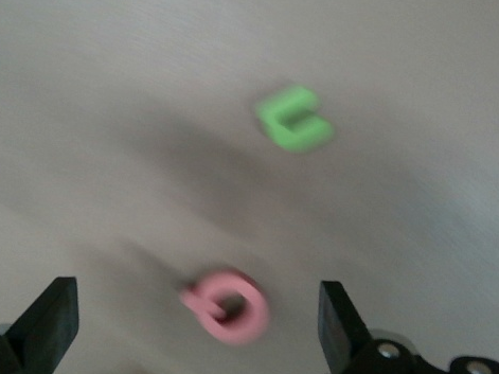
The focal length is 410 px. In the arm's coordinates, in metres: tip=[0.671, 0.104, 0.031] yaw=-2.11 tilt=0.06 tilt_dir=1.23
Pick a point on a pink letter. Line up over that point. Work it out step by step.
Pink letter: pixel (227, 305)
Where the gripper would land: (207, 265)
Gap right in the picture ≈ 0.009 m
Gap up in the picture ≈ -0.021 m
Picture right, in the arm's axes = (cos(yaw), sin(yaw)) = (cos(-2.11), sin(-2.11)) = (-0.513, -0.858)
Picture up, in the arm's axes = (-sin(yaw), cos(yaw)) = (0.858, -0.513)
Move = gap right × picture right + gap up × picture up = 0.009 × (-0.513, -0.858) + (-0.021) × (0.858, -0.513) = (-0.023, 0.003) m
Target = tip + move = (0.671, 0.104) + (-0.023, 0.003) = (0.648, 0.107) m
Distance to move = √((-0.023)² + 0.003²) = 0.023 m
Already lined up (within 0.02 m)? 0.023 ≥ 0.02, so no
